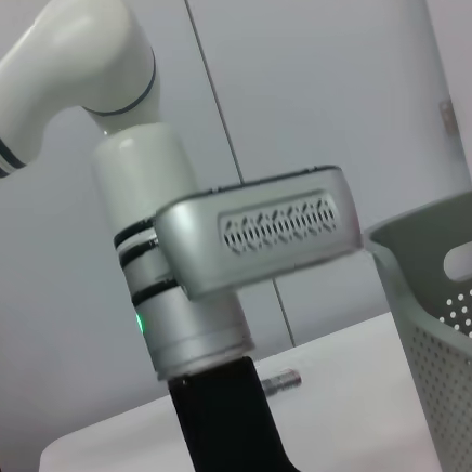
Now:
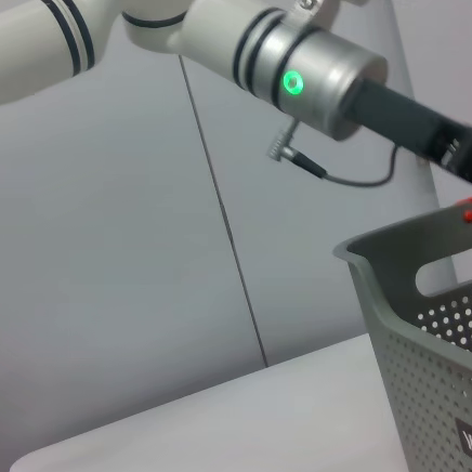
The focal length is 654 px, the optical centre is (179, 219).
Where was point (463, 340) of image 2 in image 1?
out of view
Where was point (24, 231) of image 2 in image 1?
[44, 218]
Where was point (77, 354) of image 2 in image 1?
[103, 338]
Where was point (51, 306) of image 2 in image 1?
[75, 292]
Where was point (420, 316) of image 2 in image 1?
[449, 302]
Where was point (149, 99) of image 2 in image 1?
[165, 78]
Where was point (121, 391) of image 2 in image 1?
[148, 373]
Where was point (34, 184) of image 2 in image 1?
[52, 171]
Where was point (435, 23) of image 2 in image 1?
out of view
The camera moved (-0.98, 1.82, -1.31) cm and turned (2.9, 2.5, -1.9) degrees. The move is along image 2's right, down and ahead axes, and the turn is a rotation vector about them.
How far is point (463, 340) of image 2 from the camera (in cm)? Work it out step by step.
Match in image 1: out of view, so can't triangulate
Depth: about 51.7 cm
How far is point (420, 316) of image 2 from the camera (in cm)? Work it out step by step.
Match in image 1: (449, 302)
Lens distortion: small
Without the rotation = (449, 302) rotated by (-2.9, -2.5, 1.9) degrees = (415, 343)
Disparity in y = 343 - 316 = 27 px
Pixels from centre = 343 - 219 = 124 px
Depth = (focal length * move down - pixels from centre * move ahead) / disparity = (654 * 1.82 - 124 * (-1.31)) / 27 = (1190.28 - (-162.44)) / 27 = 1352.72 / 27 = 50.1 cm
